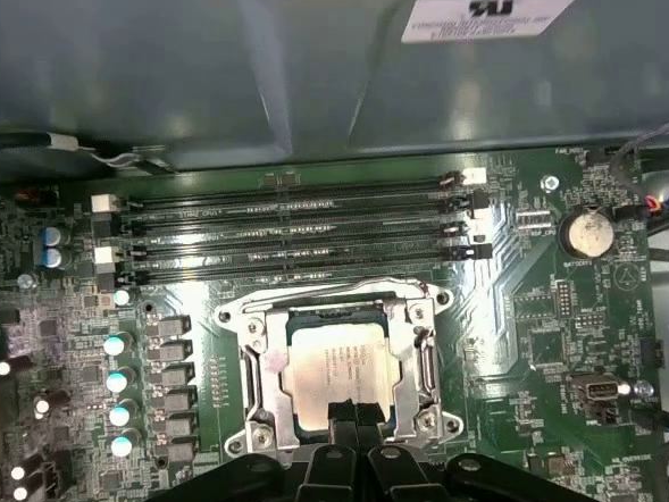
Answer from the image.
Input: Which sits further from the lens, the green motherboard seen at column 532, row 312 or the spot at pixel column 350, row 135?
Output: The green motherboard seen at column 532, row 312 is further away.
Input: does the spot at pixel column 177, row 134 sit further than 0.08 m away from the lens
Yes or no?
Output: Yes.
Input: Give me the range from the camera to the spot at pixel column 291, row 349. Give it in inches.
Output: The camera is 7.5 in from the spot at pixel column 291, row 349.
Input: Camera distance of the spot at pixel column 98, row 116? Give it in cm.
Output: It's about 13.5 cm away.
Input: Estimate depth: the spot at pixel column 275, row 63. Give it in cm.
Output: I'd estimate 10.4 cm.
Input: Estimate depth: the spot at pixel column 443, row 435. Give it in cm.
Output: Close to 19.7 cm.
